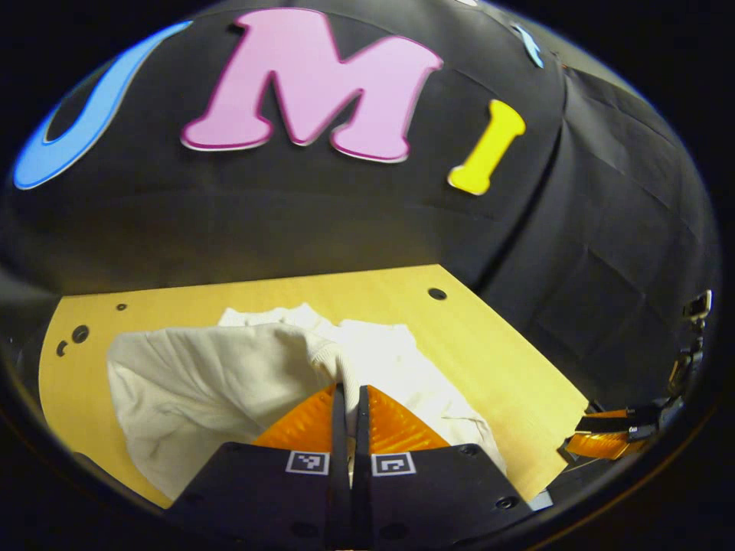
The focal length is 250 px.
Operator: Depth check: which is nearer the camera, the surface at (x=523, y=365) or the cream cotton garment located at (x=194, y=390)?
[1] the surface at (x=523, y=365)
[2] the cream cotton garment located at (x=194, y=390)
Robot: [2] the cream cotton garment located at (x=194, y=390)
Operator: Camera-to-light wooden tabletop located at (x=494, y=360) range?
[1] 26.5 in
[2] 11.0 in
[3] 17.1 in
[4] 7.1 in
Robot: [3] 17.1 in
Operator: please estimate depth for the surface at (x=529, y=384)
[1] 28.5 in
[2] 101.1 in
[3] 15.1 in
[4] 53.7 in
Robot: [3] 15.1 in
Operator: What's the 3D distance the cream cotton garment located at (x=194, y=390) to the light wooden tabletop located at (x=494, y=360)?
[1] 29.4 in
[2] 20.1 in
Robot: [2] 20.1 in
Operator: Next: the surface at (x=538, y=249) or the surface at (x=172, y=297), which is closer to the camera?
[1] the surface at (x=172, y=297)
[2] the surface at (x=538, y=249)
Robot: [1] the surface at (x=172, y=297)
